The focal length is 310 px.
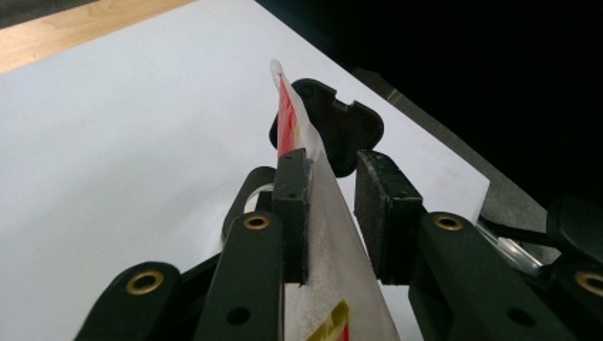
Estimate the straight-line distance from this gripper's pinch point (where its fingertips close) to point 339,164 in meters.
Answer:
0.125

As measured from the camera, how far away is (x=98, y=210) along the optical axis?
10.58 inches

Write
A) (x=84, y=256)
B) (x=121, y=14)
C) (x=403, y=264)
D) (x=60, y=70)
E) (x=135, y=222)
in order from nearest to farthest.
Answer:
(x=403, y=264) < (x=84, y=256) < (x=135, y=222) < (x=60, y=70) < (x=121, y=14)

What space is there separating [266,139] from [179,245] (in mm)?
151

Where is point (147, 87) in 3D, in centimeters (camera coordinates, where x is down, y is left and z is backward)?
(-9.4, 17.4, -34.6)

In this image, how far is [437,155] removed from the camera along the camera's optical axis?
0.441 metres

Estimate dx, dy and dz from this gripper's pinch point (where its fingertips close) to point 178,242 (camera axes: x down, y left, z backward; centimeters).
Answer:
(6.3, 12.1, -16.6)

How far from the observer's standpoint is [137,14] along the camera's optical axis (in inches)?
16.62

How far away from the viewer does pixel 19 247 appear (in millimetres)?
237

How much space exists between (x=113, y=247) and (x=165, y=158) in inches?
3.81

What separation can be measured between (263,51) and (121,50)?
17.6 cm

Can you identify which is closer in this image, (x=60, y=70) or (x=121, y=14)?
(x=60, y=70)

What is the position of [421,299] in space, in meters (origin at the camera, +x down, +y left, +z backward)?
(0.031, -0.029, -0.075)

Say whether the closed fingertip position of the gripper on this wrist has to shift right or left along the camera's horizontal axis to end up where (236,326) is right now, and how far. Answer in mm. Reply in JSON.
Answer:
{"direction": "left", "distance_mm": 20}

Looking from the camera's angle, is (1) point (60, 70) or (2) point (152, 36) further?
(2) point (152, 36)

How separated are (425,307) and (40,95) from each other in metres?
0.382

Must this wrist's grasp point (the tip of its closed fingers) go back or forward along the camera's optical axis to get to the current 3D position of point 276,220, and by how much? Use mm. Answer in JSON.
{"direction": "back", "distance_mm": 36}

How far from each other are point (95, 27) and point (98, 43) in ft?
0.184

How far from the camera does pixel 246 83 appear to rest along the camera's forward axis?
39.6cm

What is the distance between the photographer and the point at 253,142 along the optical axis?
0.356 m

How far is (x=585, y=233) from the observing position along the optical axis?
1.077ft

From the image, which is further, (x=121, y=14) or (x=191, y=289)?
(x=121, y=14)

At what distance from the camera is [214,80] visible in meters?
0.381

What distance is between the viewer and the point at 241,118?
367 mm

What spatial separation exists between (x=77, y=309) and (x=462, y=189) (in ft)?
1.454

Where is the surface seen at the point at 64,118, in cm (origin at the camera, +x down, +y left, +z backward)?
(-5.1, 23.1, -29.8)

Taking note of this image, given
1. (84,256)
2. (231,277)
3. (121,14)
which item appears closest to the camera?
(231,277)
